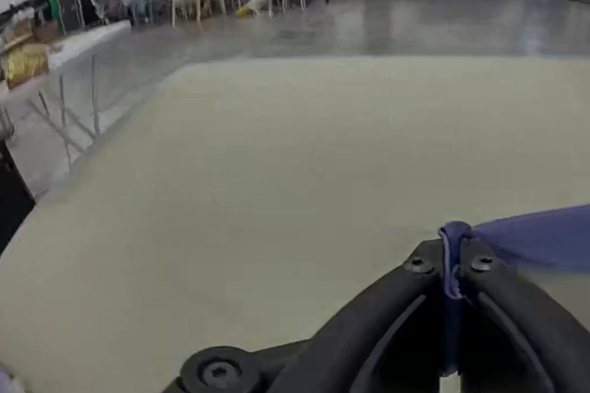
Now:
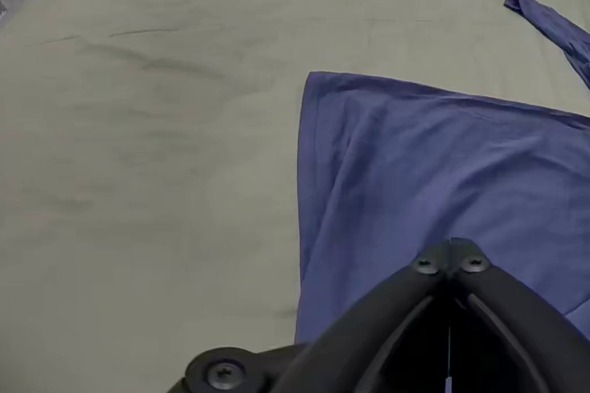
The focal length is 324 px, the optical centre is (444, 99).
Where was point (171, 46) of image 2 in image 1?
[288, 317]
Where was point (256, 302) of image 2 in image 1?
out of view
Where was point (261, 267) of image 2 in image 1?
out of view
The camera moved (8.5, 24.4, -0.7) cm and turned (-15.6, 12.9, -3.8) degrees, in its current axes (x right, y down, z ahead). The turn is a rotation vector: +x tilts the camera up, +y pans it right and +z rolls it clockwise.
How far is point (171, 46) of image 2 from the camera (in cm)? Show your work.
In image 1: (288, 317)
Lens distortion: too large to triangulate
Depth ≈ 33.5 cm
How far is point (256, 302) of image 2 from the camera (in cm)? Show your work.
In image 1: out of view, so can't triangulate
Depth ≈ 17.5 cm
